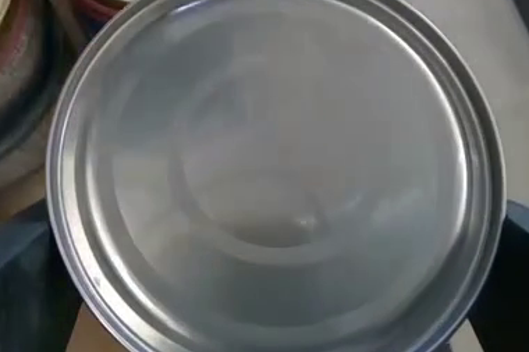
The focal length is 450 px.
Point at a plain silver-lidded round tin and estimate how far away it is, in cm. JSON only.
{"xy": [274, 160], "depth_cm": 8.3}
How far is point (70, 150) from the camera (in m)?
0.08
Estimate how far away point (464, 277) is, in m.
0.08
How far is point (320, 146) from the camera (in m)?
0.08
